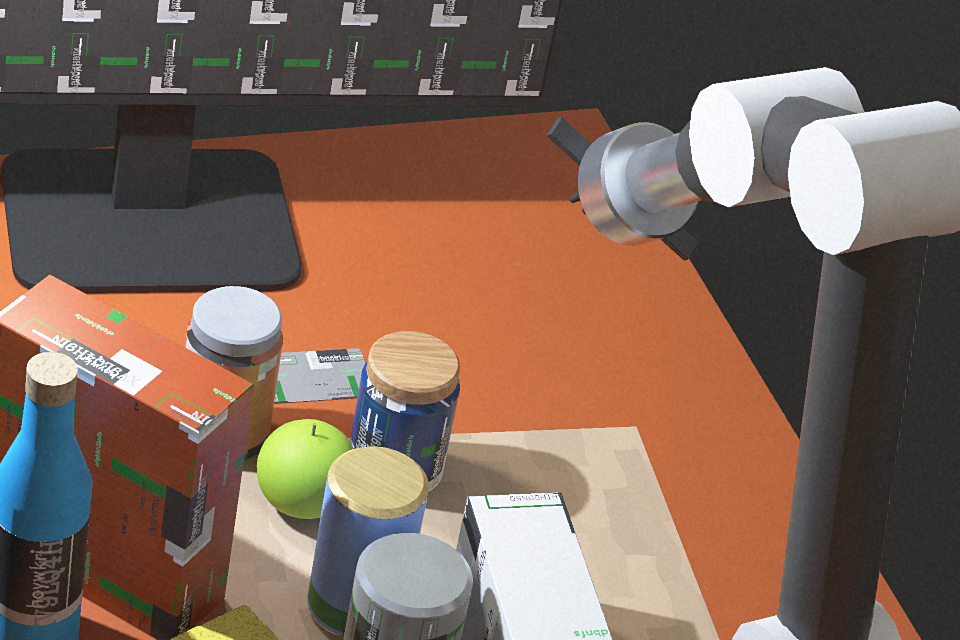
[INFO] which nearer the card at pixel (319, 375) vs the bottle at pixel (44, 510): The bottle.
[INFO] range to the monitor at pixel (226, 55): 1.99 m.
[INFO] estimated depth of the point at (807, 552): 1.61 m.
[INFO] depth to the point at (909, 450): 3.14 m.
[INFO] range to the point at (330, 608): 1.77 m.
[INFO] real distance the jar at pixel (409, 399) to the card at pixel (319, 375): 0.17 m.
